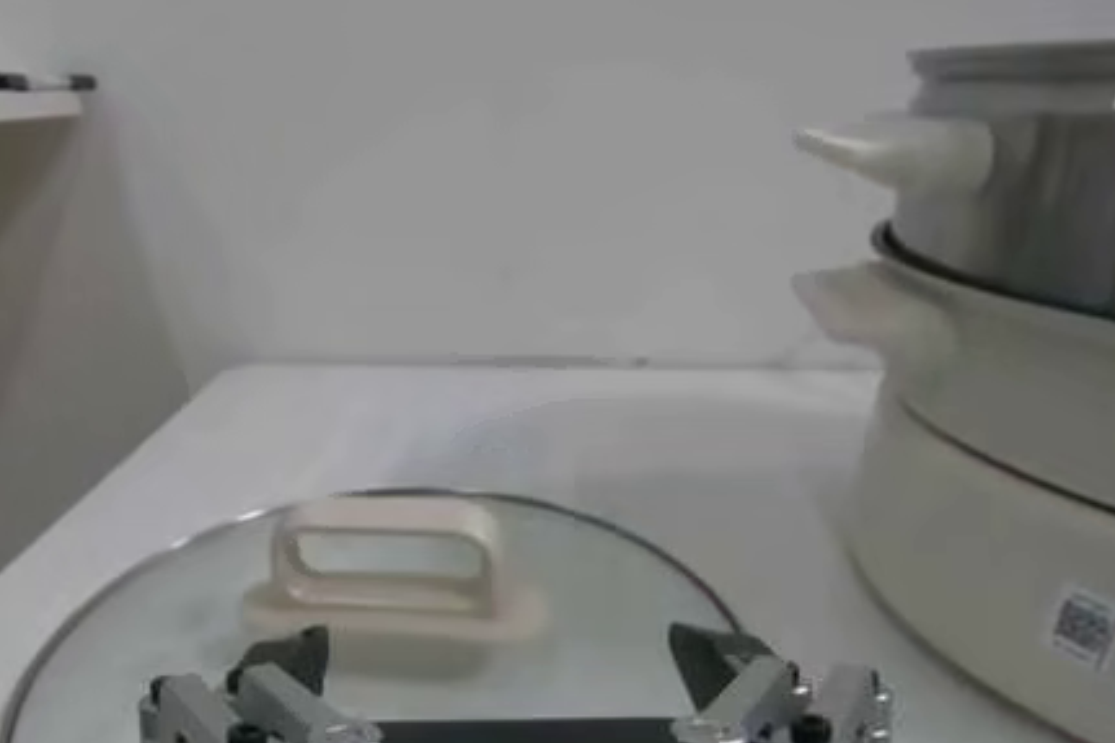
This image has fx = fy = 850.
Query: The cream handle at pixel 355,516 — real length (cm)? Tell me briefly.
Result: It's 8.8 centimetres long.
